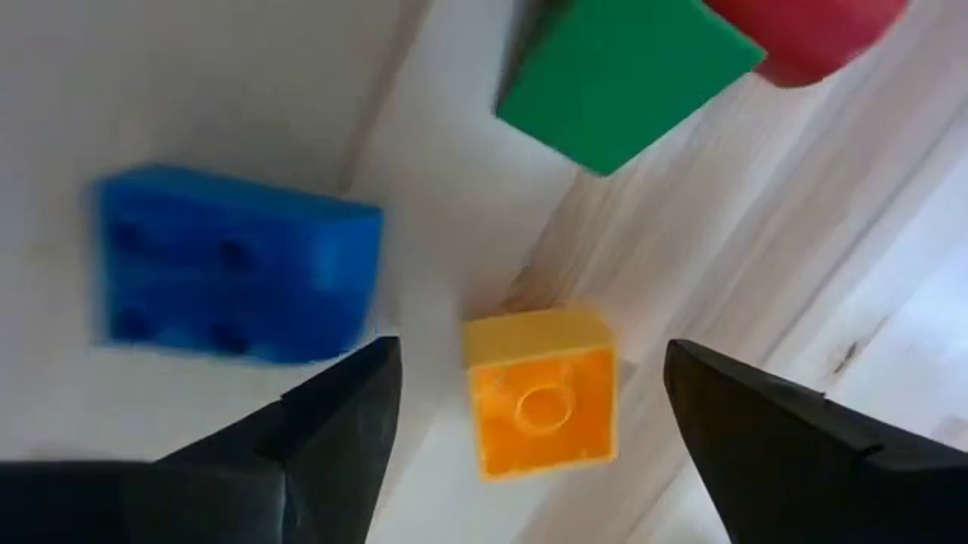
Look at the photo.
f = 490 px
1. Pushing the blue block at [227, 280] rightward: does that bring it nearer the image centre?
Yes
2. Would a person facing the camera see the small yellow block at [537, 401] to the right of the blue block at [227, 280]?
No
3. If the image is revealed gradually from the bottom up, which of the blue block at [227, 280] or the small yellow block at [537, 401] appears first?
The small yellow block
